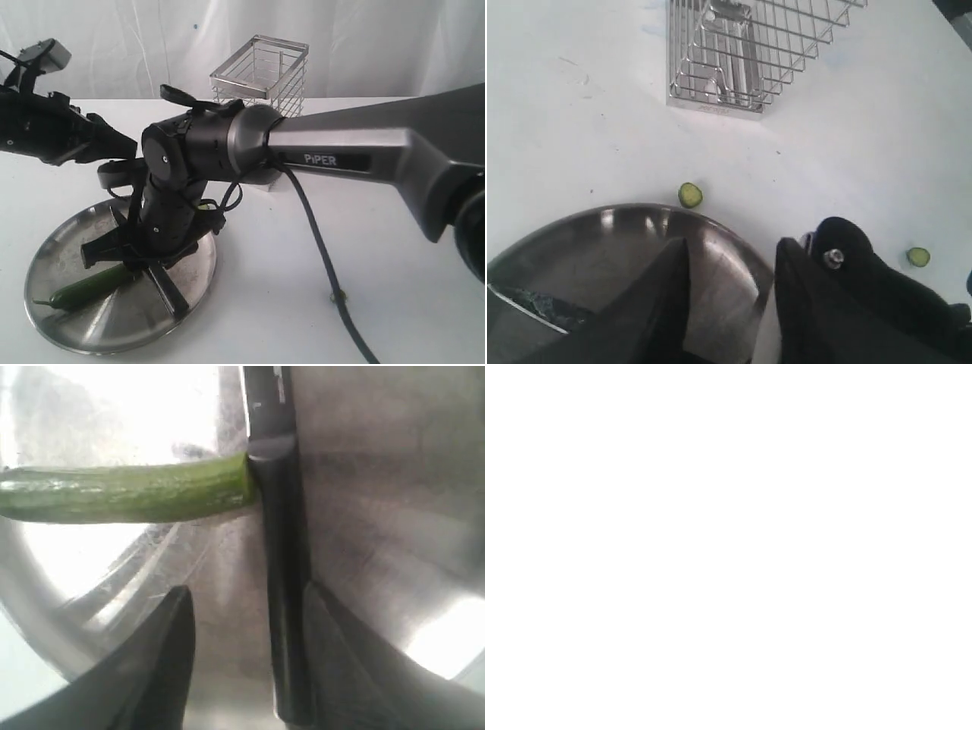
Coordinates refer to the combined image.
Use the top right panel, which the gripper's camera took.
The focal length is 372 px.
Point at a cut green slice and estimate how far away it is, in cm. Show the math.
Pixel: (691, 194)
Edges: (690, 182), (690, 208)
Span in the image = 208 - 182 = 26 px
Real span: about 2.2 cm
Depth = focal length * real span / span in the image = 372 * 2.2 / 26 = 31.5 cm
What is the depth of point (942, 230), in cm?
41.8
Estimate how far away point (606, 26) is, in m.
0.374
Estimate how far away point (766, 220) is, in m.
0.342
